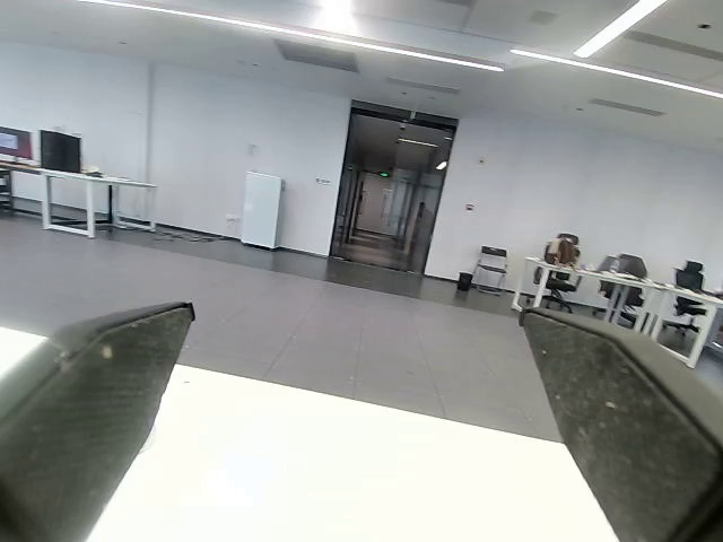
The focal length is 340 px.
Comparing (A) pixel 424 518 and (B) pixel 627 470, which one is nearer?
(B) pixel 627 470

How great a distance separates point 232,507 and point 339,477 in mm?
93

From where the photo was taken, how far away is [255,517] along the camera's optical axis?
253 mm

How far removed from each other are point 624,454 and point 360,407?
1.260 feet

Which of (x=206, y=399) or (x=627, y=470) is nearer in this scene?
(x=627, y=470)

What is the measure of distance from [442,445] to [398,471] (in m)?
0.08

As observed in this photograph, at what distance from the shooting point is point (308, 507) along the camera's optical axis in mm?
271

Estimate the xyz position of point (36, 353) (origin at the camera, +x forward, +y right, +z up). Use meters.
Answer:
(0.054, -0.051, -0.010)

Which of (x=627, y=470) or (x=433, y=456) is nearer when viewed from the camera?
(x=627, y=470)

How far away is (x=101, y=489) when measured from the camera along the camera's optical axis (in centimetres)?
6.2

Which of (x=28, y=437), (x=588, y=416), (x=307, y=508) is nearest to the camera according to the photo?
(x=28, y=437)

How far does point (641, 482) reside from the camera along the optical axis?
5.7cm

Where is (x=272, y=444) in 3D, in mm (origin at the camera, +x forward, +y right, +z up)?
(330, -84, -148)

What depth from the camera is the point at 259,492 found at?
10.81 inches

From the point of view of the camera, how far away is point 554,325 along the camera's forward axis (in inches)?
3.21

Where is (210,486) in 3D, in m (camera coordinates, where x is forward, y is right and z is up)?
(0.271, -0.118, -0.154)

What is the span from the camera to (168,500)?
252 mm

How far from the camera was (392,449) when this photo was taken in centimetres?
35.8

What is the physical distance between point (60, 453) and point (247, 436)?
1.020 feet

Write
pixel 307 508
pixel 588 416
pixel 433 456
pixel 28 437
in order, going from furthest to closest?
pixel 433 456
pixel 307 508
pixel 588 416
pixel 28 437

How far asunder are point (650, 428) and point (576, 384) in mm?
19

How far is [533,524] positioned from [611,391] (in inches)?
12.65

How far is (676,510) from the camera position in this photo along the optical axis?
0.05m
